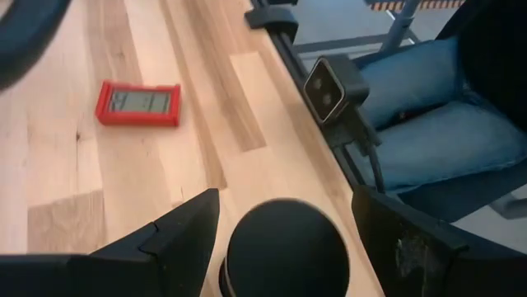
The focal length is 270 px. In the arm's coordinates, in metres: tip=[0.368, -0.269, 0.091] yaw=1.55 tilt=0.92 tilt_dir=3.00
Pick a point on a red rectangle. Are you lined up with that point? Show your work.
Red rectangle: at (138, 103)
Where the gripper would land if lowered straight down: (289, 197)
Error right in the picture ≈ -0.105 m
Error up in the picture ≈ 0.109 m
Picture right, in the arm's axes = (cos(yaw), sin(yaw)) = (cos(1.55), sin(1.55)) = (0.021, 1.000)
Picture up, in the arm's axes = (-sin(yaw), cos(yaw)) = (-1.000, 0.021)
Move = error right × picture right + error up × picture up = -0.105 × (0.021, 1.000) + 0.109 × (-1.000, 0.021) = (-0.111, -0.103) m
Goal = tip + move = (0.368, -0.269) + (-0.111, -0.103) = (0.257, -0.372) m
Length of the move = √((-0.111)² + (-0.103)²) = 0.151 m
Lined up (within 0.02 m)? 0.151 ≥ 0.02, so no
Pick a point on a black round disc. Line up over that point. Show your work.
Black round disc: at (284, 252)
Where the gripper would land if lowered straight down: (289, 197)
Error right in the picture ≈ -0.005 m
Error up in the picture ≈ -0.023 m
Picture right, in the arm's axes = (cos(yaw), sin(yaw)) = (cos(1.55), sin(1.55)) = (0.021, 1.000)
Picture up, in the arm's axes = (-sin(yaw), cos(yaw)) = (-1.000, 0.021)
Move = error right × picture right + error up × picture up = -0.005 × (0.021, 1.000) + (-0.023) × (-1.000, 0.021) = (0.023, -0.005) m
Goal = tip + move = (0.368, -0.269) + (0.023, -0.005) = (0.391, -0.274) m
Length of the move = √(0.023² + (-0.005)²) = 0.024 m
Lined up before the move (within 0.02 m)? 0.024 ≥ 0.02, so no
